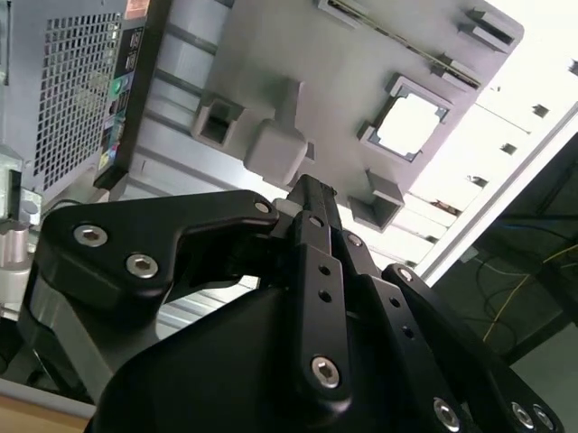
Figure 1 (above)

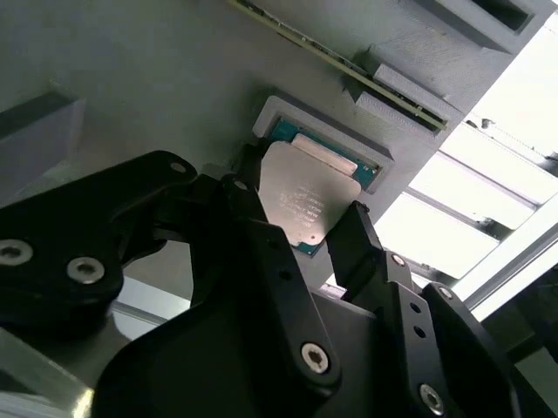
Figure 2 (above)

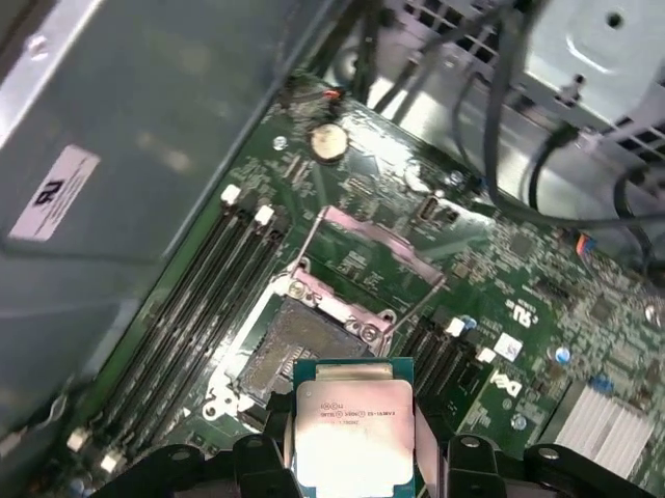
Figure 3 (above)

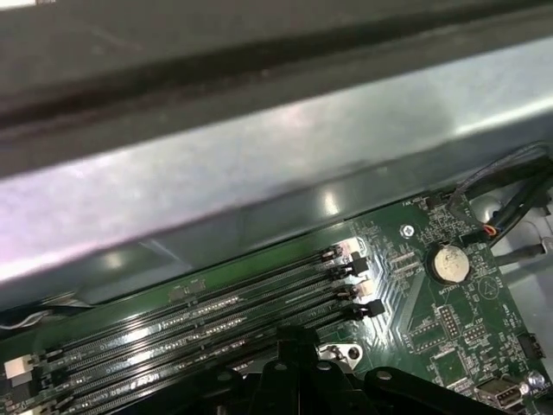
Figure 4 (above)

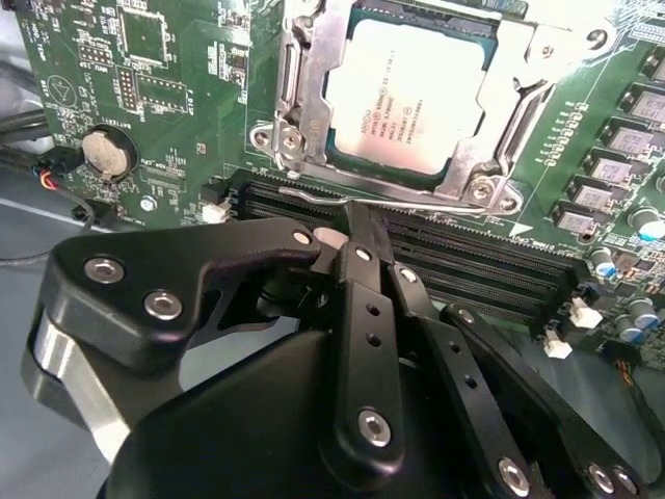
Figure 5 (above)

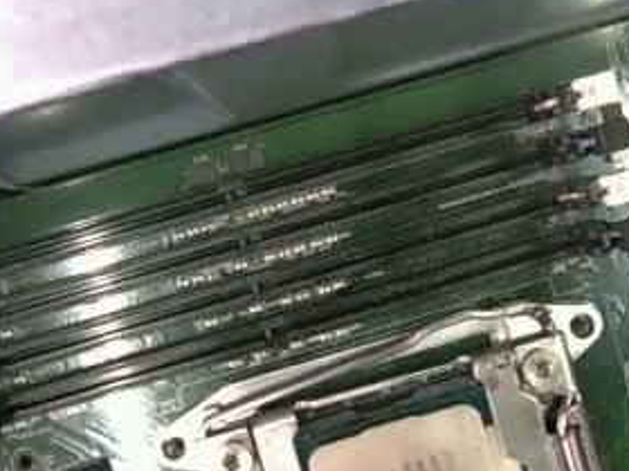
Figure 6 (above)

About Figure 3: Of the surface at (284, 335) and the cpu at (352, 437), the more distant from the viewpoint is the surface at (284, 335).
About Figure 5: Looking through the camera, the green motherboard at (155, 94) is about 15.6 cm away.
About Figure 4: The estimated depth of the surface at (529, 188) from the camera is 21.3 cm.
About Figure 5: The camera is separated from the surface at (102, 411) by 6.4 cm.
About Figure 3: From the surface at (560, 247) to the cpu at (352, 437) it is 16.8 cm.
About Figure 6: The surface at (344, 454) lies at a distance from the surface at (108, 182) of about 7.9 cm.
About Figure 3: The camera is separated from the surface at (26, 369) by 16.2 cm.
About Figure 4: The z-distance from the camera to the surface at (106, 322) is 15.9 cm.
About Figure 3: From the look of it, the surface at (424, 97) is 25.1 cm from the camera.
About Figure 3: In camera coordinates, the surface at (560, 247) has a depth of 23.5 cm.
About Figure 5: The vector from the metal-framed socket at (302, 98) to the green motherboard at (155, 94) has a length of 6.1 cm.
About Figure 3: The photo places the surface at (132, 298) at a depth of 21.6 cm.
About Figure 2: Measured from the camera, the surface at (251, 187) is 11.3 cm away.
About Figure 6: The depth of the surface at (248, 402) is 19.8 cm.
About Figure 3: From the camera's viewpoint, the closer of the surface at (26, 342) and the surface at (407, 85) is the surface at (26, 342).
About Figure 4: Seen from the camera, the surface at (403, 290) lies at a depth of 18.1 cm.
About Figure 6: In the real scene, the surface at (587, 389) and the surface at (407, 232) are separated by 5.5 cm, point to point.
